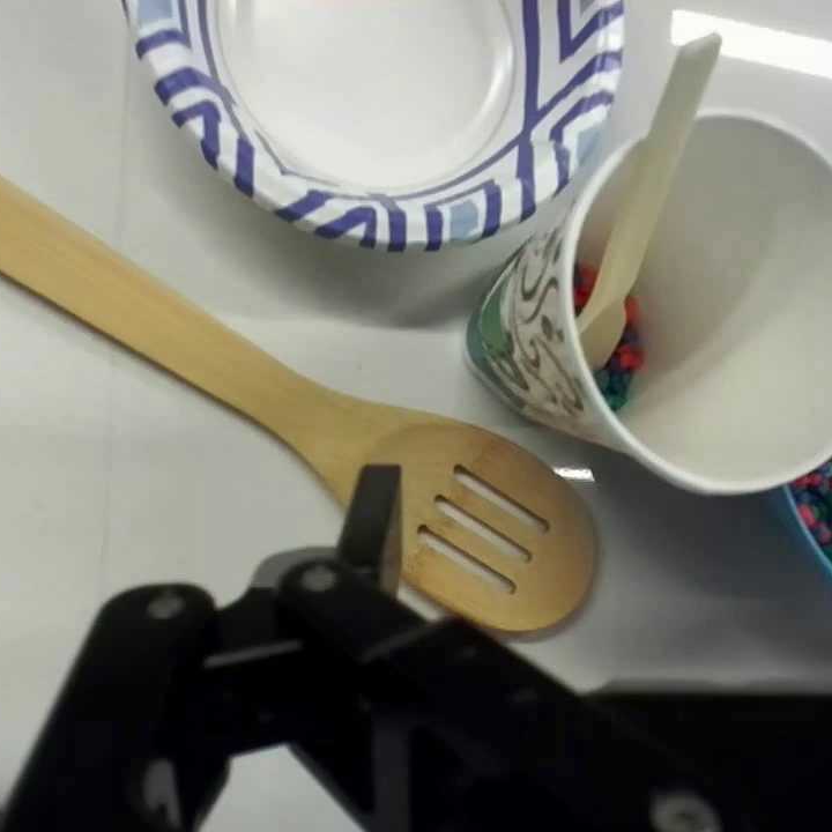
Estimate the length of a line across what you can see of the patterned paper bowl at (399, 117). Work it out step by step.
True size ~ 12.6 cm
Edge pixels: (178, 125), (600, 125)
Apparent size = 600 - 178 = 422 px
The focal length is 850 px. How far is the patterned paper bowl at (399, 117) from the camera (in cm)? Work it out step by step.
Depth = focal length * true size / apparent size = 850 * 12.6 / 422 = 25.4 cm
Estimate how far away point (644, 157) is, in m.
0.19
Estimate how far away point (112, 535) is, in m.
0.26
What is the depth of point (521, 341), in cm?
22.0
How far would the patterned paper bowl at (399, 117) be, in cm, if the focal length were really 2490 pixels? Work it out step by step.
Depth = focal length * true size / apparent size = 2490 * 12.6 / 422 = 74.3 cm
